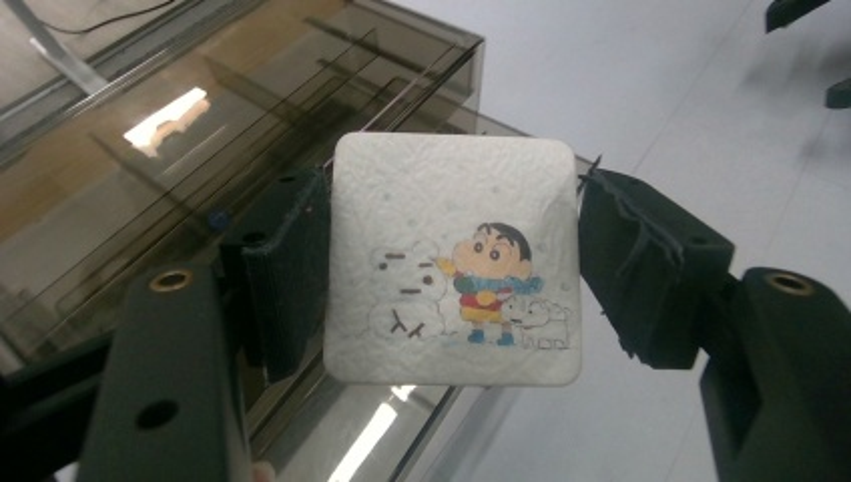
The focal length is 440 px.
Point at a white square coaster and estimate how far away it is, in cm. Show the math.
Position in the image: (452, 300)
Edge pixels: (451, 384), (456, 137)
Apparent span = √((456 - 451)² + (384 - 137)²) = 247 px
Real span ≈ 5.2 cm
Depth = focal length × real span / apparent span = 440 × 5.2 / 247 = 9.3 cm
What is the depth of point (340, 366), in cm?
8.6
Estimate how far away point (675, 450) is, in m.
0.211
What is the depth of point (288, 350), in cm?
7.4
